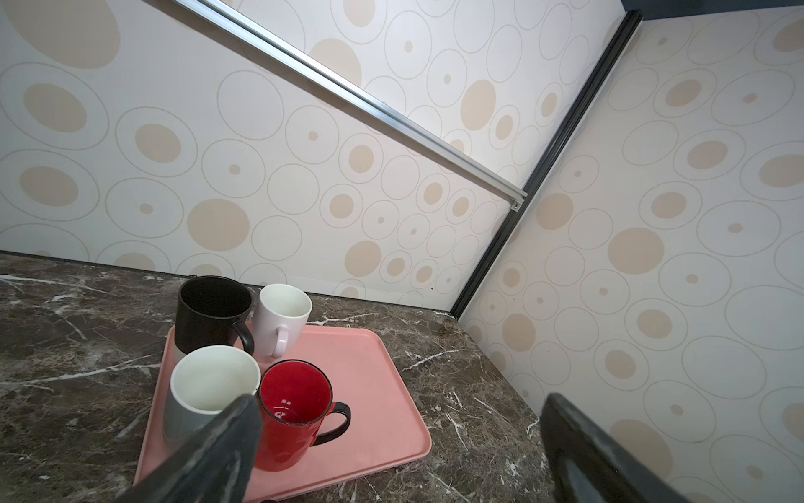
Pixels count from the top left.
Input: How do I get the white mug near <286, 304> to the location of the red mug near <294, 393>? Answer in camera directions: left/right, up/down, forward/back. In centimetres, please.
Output: right 5 centimeters, down 10 centimeters, back 9 centimeters
Input: Based on the image, should the gripper go left or right to retreat from the pink tray near <386, 437>?
Output: right
Input: For the pink tray near <386, 437> to reach the white mug near <286, 304>, which vertical direction in the image does it need to move?
Output: up
